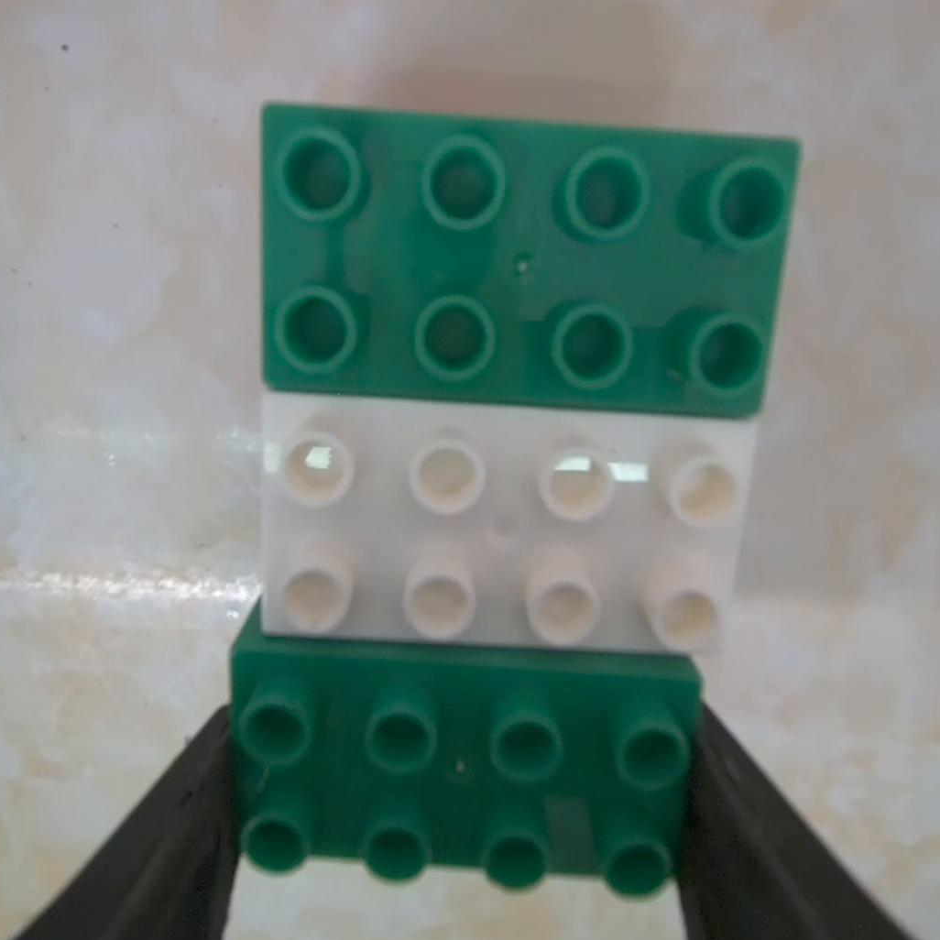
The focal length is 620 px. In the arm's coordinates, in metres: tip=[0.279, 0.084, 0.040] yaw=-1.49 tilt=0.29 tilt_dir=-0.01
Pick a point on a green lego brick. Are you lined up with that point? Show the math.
Green lego brick: pixel (463, 723)
Spot straight below the gripper: (460, 750)
Error right in the image ~ 0.000 m
Error up in the image ~ 0.012 m
Image right, in the arm's axes = (cos(yaw), sin(yaw)) = (cos(-1.49), sin(-1.49)) = (0.081, -0.997)
Image up, in the arm's axes = (-sin(yaw), cos(yaw)) = (0.997, 0.081)
Move = error right * image right + error up * image up = 0.000 * (0.081, -0.997) + 0.012 * (0.997, 0.081) = (0.012, 0.001) m
Goal = tip + move = (0.279, 0.084) + (0.012, 0.001) = (0.291, 0.085) m
Length of the move = sqrt(0.012**2 + 0.001**2) = 0.012 m
Lined up (within 0.02 m)? 0.012 < 0.02, so yes
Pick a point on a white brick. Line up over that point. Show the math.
White brick: pixel (498, 531)
Spot straight below the gripper: (460, 750)
Error right in the image ~ 0.005 m
Error up in the image ~ 0.037 m
Image right, in the arm's axes = (cos(yaw), sin(yaw)) = (cos(-1.49), sin(-1.49)) = (0.081, -0.997)
Image up, in the arm's axes = (-sin(yaw), cos(yaw)) = (0.997, 0.081)
Move = error right * image right + error up * image up = 0.005 * (0.081, -0.997) + 0.037 * (0.997, 0.081) = (0.037, -0.002) m
Goal = tip + move = (0.279, 0.084) + (0.037, -0.002) = (0.316, 0.082) m
Length of the move = sqrt(0.037**2 + (-0.002)**2) = 0.037 m
Lined up to begin with (within 0.02 m)? 0.037 >= 0.02, so no
